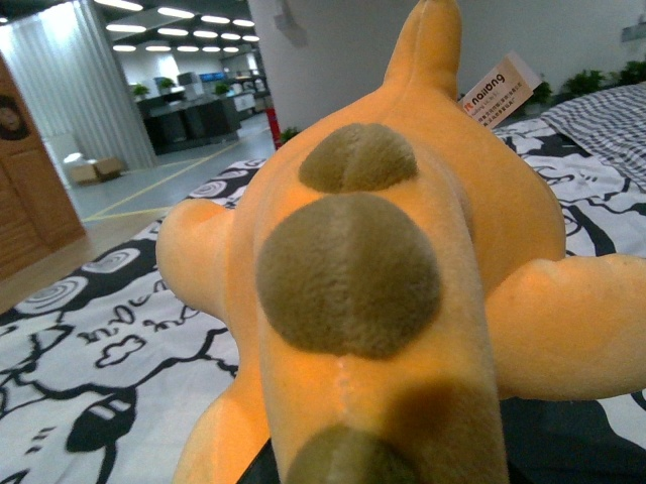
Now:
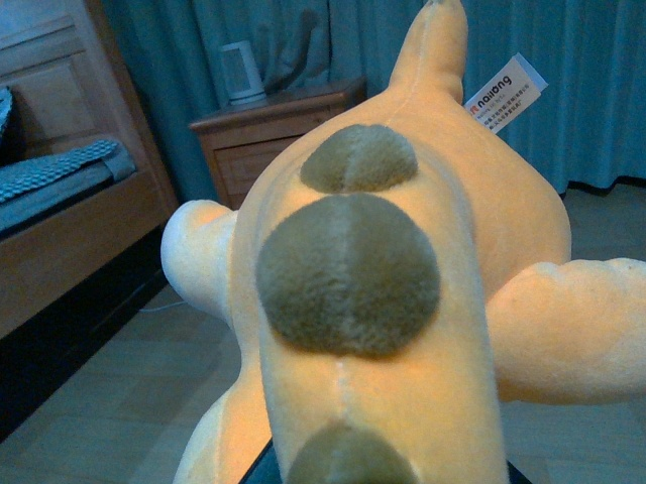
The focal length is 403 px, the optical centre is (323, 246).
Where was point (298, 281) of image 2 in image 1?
moved
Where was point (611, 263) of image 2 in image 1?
moved
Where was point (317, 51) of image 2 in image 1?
hidden
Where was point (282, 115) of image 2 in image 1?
hidden
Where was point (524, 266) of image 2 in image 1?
moved
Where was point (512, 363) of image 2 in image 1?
moved
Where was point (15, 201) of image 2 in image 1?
out of view
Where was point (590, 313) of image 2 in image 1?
moved
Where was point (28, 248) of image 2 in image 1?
out of view
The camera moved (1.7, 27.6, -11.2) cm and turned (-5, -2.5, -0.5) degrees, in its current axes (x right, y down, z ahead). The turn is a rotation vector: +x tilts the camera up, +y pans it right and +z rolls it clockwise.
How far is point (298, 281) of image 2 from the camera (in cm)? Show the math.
Same point in image 1: it moved, so can't triangulate
Depth by eye ≈ 5.4 cm
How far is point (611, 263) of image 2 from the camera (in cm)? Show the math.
Same point in image 1: it moved, so can't triangulate
Depth by eye ≈ 12.1 cm
